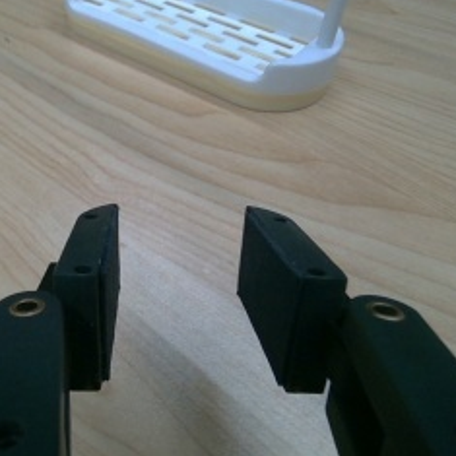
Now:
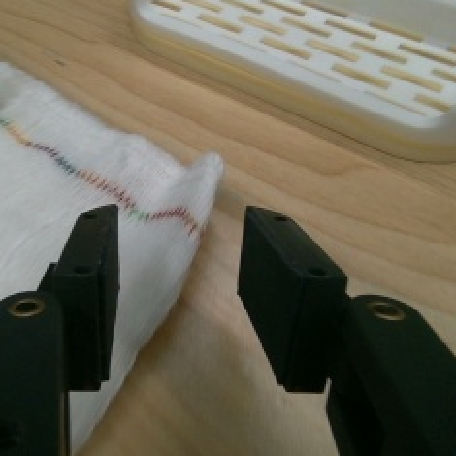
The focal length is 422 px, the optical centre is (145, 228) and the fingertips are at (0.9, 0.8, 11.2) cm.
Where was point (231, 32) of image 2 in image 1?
[136, 21]
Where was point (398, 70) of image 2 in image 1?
[250, 49]
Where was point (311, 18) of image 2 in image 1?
[197, 14]
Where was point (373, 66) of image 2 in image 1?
[233, 46]
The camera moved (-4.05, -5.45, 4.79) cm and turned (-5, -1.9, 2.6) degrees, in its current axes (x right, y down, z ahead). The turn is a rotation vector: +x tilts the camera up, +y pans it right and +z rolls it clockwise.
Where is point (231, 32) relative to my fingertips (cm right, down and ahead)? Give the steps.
Same point in image 1: (136, 21)
Lens distortion: small
With the camera's turn undone = (136, 21) rotated by (5, 1.9, -2.6) degrees = (139, -26)
Parallax in x = 139 − 231 = -92 px
Pixels from centre = 139 − 145 = -6 px
Depth = (focal length × move right − pixels from centre × move ahead) ÷ parallax = (422 × (-4.05) − (-6) × 4.79) ÷ (-92) = (-1709.1 − (-28.74)) ÷ (-92) = -1680.36 ÷ (-92) = 18.3 cm
Right of the camera = (x − centre x) × depth ÷ focal length = (231 − 145) × 18.3 ÷ 422 = 3.7 cm
Down from the camera = (y − centre y) × depth ÷ focal length = (32 − 228) × 18.3 ÷ 422 = -8.5 cm
Offset = (right, down, depth) − fingertips = (3.7, -8.5, 18.3) − (0.9, 0.8, 11.2) = (2.8, -9.3, 7.1) cm
Between the fingers? no
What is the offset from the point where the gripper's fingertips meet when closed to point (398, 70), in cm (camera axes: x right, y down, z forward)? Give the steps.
Same point in image 1: (250, 49)
Lens distortion: small
With the camera's turn undone = (250, 49) rotated by (5, 1.9, -2.6) degrees = (260, -3)
Parallax in x = 260 − 398 = -138 px
Pixels from centre = 260 − 145 = 115 px
Depth = (focal length × move right − pixels from centre × move ahead) ÷ parallax = (422 × (-4.05) − 115 × 4.79) ÷ (-138) = (-1709.1 − 550.85) ÷ (-138) = -2259.95 ÷ (-138) = 16.4 cm
Right of the camera = (x − centre x) × depth ÷ focal length = (398 − 145) × 16.4 ÷ 422 = 9.8 cm
Down from the camera = (y − centre y) × depth ÷ focal length = (70 − 228) × 16.4 ÷ 422 = -6.1 cm
Offset = (right, down, depth) − fingertips = (9.8, -6.1, 16.4) − (0.9, 0.8, 11.2) = (8.9, -6.9, 5.2) cm
Between the fingers? no
